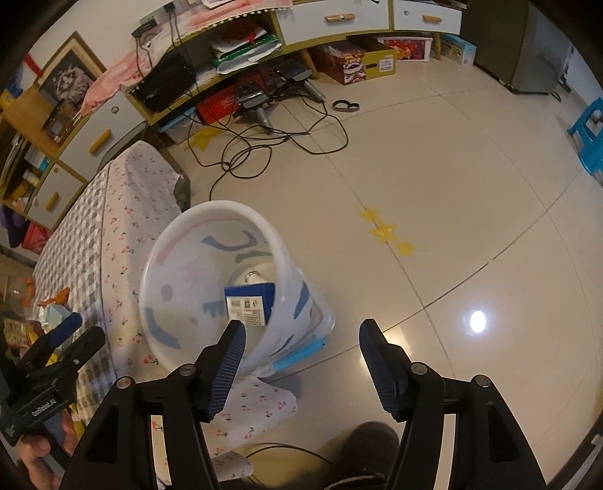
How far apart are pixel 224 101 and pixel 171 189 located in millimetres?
466

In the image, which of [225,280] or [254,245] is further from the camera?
[225,280]

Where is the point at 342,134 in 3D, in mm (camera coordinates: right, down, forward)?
(117, -390, 608)

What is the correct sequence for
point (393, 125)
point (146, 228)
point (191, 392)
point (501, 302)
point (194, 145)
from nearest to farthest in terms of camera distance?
point (191, 392) → point (146, 228) → point (501, 302) → point (393, 125) → point (194, 145)

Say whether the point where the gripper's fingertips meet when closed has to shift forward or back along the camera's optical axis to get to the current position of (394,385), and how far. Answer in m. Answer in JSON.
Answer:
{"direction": "back", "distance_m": 0.060}

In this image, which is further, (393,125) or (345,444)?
(393,125)

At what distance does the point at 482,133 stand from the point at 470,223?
1.364 ft

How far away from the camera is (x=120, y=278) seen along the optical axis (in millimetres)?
227

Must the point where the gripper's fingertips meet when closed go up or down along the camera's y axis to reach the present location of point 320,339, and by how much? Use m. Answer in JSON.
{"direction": "down", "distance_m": 0.077}

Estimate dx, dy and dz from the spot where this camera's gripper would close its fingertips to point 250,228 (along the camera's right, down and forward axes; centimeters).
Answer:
(-6.0, -7.8, 13.0)

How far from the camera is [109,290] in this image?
0.230 meters

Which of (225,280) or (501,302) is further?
(501,302)

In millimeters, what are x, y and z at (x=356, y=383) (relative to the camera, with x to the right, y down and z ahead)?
(108, 239, 418)

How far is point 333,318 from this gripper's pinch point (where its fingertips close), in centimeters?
25.0

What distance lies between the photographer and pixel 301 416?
1.365 feet

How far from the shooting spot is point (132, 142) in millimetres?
561

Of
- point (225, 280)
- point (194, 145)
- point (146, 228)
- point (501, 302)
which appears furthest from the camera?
point (194, 145)

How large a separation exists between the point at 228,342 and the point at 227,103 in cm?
92.3

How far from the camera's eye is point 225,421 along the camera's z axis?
222 millimetres

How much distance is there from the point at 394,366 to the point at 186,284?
288mm

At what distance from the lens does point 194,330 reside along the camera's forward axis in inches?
11.20

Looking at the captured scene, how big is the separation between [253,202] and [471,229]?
1.857ft

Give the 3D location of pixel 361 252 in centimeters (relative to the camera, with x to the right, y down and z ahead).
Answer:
(12.8, -2.8, 49.6)

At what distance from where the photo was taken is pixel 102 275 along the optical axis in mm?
242

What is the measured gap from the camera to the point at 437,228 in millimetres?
475

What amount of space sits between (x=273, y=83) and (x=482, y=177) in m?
0.770

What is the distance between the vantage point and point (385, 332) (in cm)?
43.8
